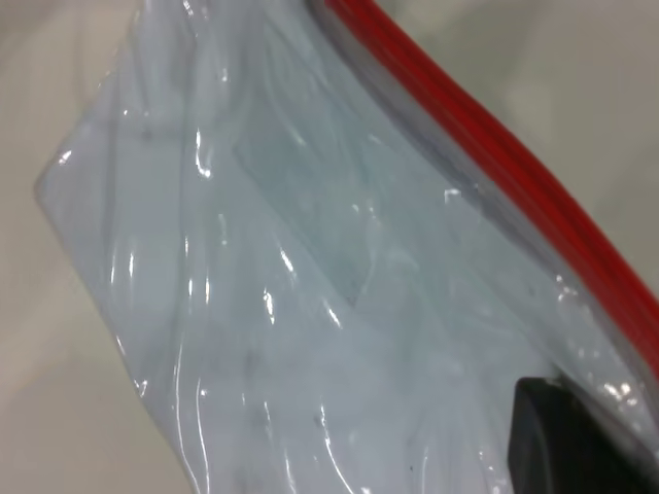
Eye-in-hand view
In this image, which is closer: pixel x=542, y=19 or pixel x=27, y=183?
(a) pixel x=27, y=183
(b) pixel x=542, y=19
b

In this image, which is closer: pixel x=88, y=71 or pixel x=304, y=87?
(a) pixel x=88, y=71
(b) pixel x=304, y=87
b

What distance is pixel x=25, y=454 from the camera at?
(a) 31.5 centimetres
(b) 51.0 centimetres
a

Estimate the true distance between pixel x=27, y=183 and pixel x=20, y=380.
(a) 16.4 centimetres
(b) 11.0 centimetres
b

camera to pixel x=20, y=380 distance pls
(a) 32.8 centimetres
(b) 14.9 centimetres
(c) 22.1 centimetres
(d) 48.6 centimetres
a

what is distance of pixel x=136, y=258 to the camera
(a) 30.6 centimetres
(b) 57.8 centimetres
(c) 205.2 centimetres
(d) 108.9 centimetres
a

